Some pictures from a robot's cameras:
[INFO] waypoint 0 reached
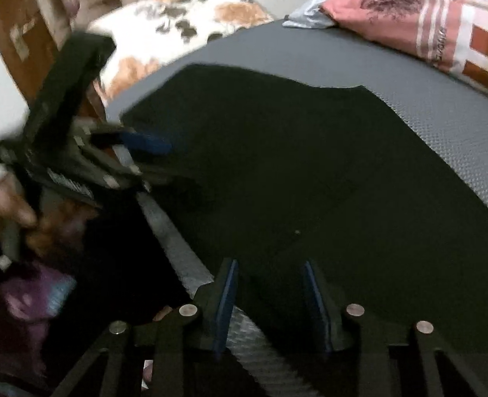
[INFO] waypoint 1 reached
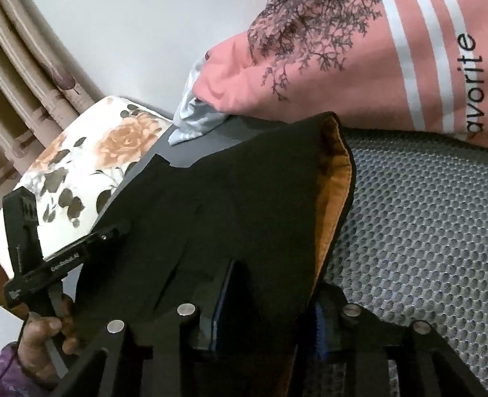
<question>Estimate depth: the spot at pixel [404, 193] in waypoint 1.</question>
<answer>about 125 mm</answer>
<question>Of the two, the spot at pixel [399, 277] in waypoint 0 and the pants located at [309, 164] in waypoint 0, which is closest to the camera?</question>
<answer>the spot at pixel [399, 277] in waypoint 0</answer>
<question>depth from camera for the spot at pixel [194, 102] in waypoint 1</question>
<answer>about 318 mm</answer>
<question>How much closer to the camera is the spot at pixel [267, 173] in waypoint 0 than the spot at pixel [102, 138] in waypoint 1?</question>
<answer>337 mm</answer>
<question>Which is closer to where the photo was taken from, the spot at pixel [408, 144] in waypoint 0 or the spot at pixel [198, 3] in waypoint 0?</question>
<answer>the spot at pixel [408, 144] in waypoint 0</answer>
